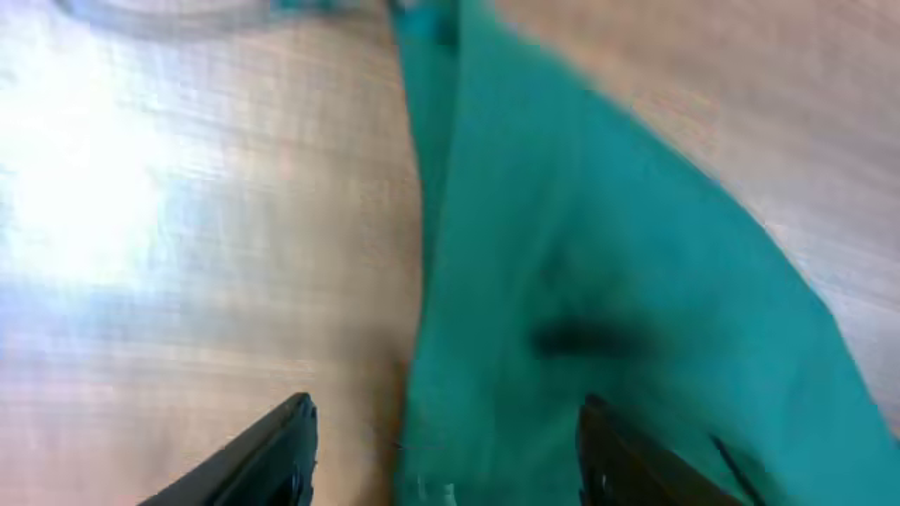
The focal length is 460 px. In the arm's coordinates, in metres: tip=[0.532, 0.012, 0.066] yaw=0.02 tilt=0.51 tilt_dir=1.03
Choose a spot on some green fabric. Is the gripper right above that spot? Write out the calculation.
Green fabric: at (585, 234)
Where the gripper would land: (388, 337)
Offset right in the image ≈ 0.080 m
Offset up in the image ≈ 0.040 m
Image right, in the arm's axes = (cos(yaw), sin(yaw)) = (cos(0.02), sin(0.02)) = (1.000, 0.020)
Image up, in the arm's axes = (-sin(yaw), cos(yaw)) = (-0.020, 1.000)
Move = offset right × image right + offset up × image up = 0.080 × (1.000, 0.020) + 0.040 × (-0.020, 1.000) = (0.079, 0.042) m
Target = tip + move = (0.532, 0.012) + (0.079, 0.042) = (0.611, 0.054) m
Distance to move = √(0.079² + 0.042²) = 0.089 m
Lined up (within 0.02 m)? 0.089 ≥ 0.02, so no
